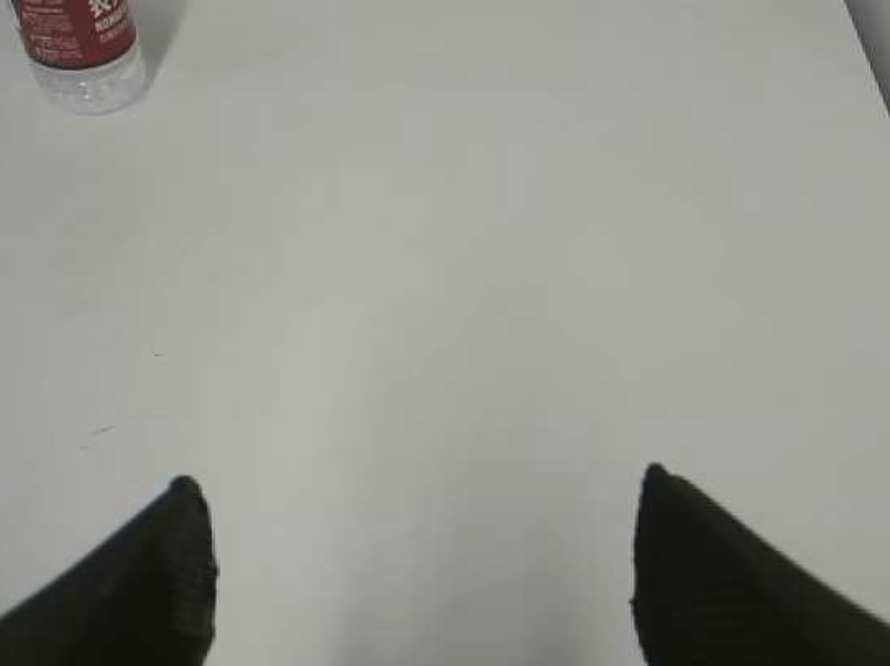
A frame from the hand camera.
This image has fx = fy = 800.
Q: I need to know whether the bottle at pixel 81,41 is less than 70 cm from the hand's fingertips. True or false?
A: true
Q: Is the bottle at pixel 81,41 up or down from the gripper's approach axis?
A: up
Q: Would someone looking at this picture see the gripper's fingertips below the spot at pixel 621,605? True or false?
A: false
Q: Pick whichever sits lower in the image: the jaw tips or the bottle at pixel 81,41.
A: the jaw tips
